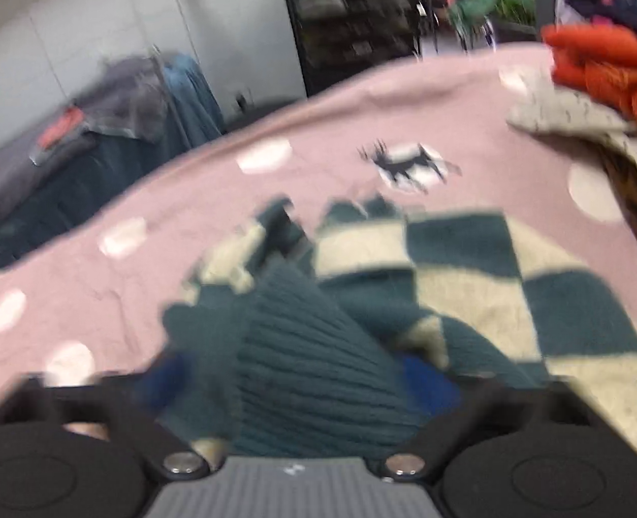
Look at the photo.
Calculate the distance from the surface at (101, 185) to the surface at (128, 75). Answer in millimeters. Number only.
281
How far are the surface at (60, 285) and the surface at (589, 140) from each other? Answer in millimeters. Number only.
570
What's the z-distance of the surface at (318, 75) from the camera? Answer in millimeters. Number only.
946
